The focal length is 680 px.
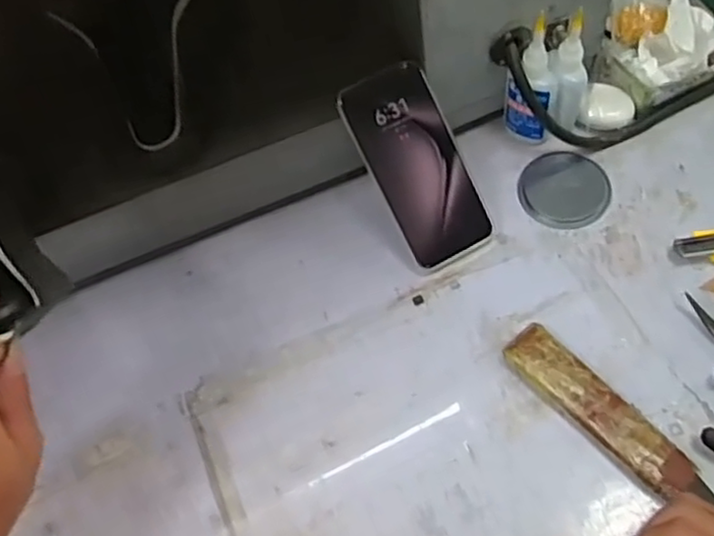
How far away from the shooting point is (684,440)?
1.579 ft

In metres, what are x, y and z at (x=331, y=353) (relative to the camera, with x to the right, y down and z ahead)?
(-0.019, 0.070, 0.568)

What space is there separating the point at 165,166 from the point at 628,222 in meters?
0.390

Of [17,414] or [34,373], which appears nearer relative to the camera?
[17,414]

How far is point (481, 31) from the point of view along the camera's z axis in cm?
54.7

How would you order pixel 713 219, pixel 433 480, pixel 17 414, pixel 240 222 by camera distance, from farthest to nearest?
pixel 240 222, pixel 713 219, pixel 433 480, pixel 17 414

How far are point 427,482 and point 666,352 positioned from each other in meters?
0.213

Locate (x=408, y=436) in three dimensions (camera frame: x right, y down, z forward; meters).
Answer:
(0.040, 0.128, 0.524)

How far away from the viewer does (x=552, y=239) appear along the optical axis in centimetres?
58.7

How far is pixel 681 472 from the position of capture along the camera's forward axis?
45.7cm

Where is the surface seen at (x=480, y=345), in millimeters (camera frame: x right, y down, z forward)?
(101, 63, 552)

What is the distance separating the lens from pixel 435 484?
1.643 ft

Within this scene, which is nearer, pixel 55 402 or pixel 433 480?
pixel 433 480

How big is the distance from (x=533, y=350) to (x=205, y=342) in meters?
0.268

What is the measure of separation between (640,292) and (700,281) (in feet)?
0.174

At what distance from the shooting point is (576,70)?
1.905 ft

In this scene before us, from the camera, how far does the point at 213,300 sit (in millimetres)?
605

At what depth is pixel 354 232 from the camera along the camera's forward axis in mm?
619

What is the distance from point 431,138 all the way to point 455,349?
0.576 ft

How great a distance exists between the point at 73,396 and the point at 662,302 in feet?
1.575

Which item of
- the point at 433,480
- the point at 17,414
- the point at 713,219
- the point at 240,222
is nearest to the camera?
the point at 17,414

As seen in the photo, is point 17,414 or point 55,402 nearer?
point 17,414

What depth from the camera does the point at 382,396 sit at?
54.3cm
